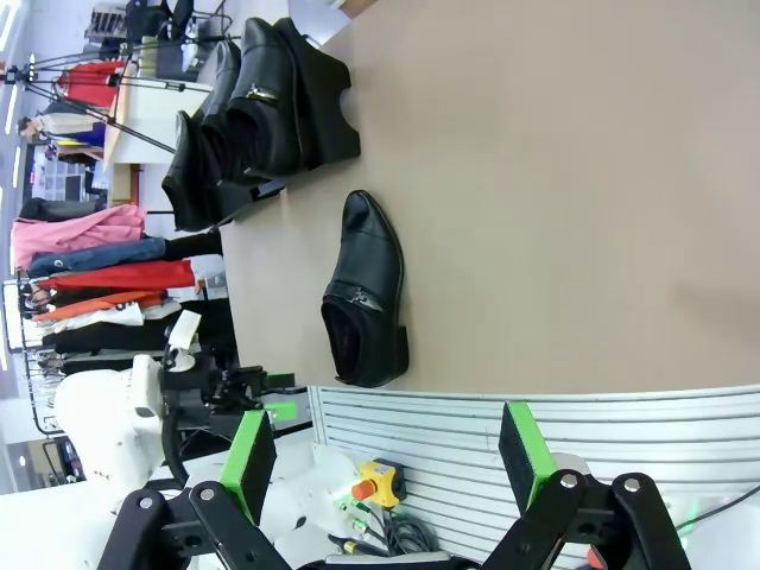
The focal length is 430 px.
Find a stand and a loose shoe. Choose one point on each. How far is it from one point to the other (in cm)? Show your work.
Stand: at (336, 107), depth: about 60.7 cm
Loose shoe: at (366, 296), depth: about 55.2 cm
Offset in the image plane: about 28.7 cm
Depth offset = 60.7 - 55.2 = 5.5 cm
Straight-line distance = sqrt(offset in the image plane^2 + depth offset^2) = sqrt(28.7^2 + 5.5^2) = 29.2 cm
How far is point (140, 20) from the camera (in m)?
3.29
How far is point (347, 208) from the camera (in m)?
0.62
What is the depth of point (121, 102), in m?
2.48
